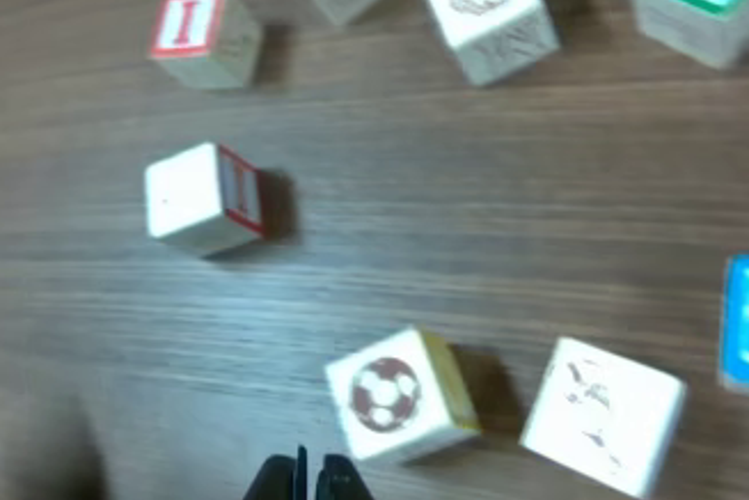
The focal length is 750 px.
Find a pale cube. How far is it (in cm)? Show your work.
Position in the image: (608, 404)
Edge pixels: (583, 473), (626, 359)
Span in pixels = sqrt((626 - 583)^2 + (473 - 359)^2) = 122 px
Real span ≈ 2.9 cm
Depth = focal length * real span / span in pixels = 750 * 2.9 / 122 = 17.8 cm
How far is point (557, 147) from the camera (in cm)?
23.6
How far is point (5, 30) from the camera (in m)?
0.399
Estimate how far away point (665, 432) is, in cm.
17.4
